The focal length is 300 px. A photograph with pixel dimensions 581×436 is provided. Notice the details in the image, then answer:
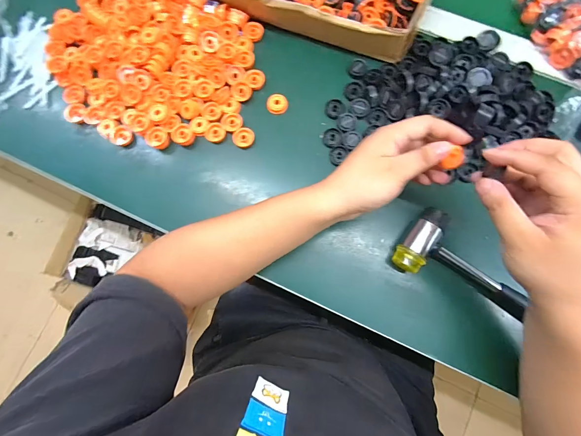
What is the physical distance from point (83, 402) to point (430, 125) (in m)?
0.34

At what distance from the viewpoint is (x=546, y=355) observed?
0.881 feet

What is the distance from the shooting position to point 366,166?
27.7cm

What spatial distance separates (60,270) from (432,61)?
3.915 ft

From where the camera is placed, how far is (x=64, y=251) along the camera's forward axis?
3.286 ft

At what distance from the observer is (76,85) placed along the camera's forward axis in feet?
1.36

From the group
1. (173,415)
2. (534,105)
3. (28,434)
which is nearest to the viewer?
(28,434)

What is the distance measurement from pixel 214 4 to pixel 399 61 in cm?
26.6

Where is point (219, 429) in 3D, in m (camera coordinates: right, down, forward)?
(-0.053, 0.157, 0.225)

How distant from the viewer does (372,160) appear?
276 mm

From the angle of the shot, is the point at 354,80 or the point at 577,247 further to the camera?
the point at 354,80

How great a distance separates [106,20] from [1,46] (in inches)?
6.16

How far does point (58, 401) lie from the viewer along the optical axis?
0.591ft

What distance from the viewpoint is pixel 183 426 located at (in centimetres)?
20.4

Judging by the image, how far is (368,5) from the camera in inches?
15.61

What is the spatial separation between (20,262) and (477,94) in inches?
64.10

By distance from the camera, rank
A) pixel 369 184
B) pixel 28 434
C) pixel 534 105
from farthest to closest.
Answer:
pixel 534 105 → pixel 369 184 → pixel 28 434

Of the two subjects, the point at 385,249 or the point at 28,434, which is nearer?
the point at 28,434

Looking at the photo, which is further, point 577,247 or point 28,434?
point 577,247

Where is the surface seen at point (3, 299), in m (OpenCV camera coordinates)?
(-1.169, 0.330, 1.230)

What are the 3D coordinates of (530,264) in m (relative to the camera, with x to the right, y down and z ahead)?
(0.191, 0.037, 0.239)

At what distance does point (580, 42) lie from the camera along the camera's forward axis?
372mm

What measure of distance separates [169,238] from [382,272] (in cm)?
25.6
